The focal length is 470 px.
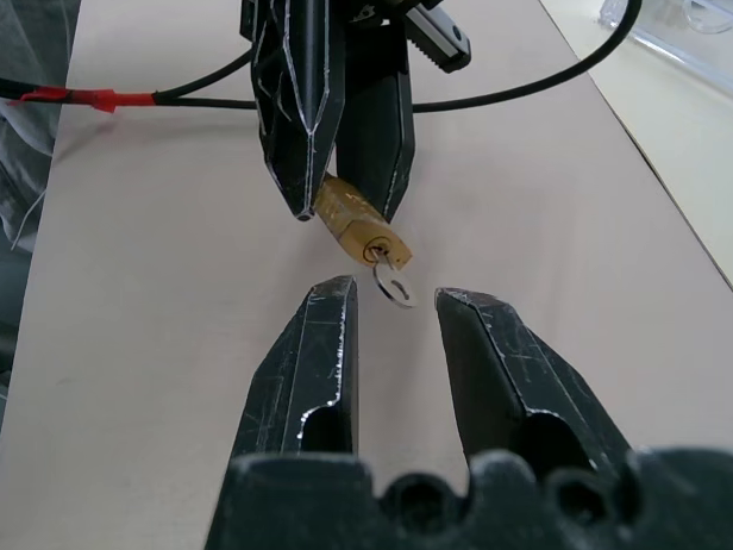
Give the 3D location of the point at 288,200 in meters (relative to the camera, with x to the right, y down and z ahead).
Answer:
(-0.020, -0.020, 0.122)

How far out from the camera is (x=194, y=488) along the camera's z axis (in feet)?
0.557

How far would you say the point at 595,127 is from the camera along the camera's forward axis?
12.75 inches

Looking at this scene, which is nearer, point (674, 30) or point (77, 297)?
point (77, 297)

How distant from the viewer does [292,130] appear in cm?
11.8

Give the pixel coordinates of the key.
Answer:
[396, 286]

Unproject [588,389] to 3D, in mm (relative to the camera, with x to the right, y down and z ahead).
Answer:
(32, 17, 68)

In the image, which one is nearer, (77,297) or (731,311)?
(77,297)

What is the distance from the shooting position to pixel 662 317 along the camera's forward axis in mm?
239

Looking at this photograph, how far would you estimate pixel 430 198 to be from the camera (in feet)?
0.863

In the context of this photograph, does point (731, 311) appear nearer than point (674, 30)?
Yes

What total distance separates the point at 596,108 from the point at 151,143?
30.2 cm

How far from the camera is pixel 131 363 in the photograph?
0.632ft

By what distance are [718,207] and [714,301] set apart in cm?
7.8

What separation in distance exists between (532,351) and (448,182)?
0.212 metres

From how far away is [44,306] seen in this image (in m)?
0.202

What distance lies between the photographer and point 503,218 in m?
0.263

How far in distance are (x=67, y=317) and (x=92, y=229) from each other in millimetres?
49
